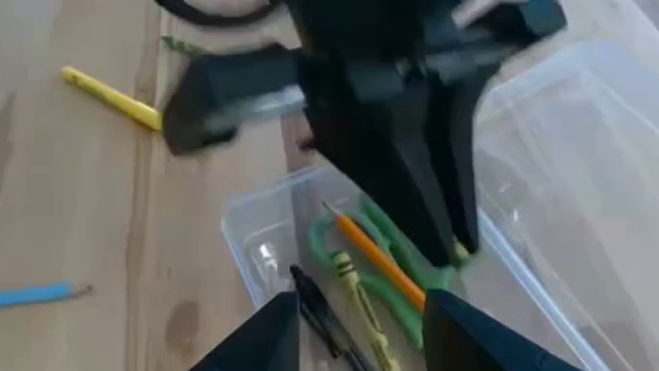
Q: lateral offset of the dark pen from the end effector's fingertips. (in centimetres) Digits only. Positive means right.

-0.7

The yellow highlighter @ <134, 108>: lateral and vertical shift needed to align the TCP, in centimetres? Digits only. Use signs: + is right and up.

-13.3, +1.0

how far sideways is the light blue pencil @ <44, 293> from the tool tip
(in centimetres) Digits only. Use signs: + is right.

-15.8

As viewed from the wrist camera, by how much is the dark pen above or below the gripper's line, in centimetres? Digits only. Count up as positive.

-8.0

How much space is there between your fingertips and the orange pencil @ <349, 228>, in centimetres? Digits only.

17.3

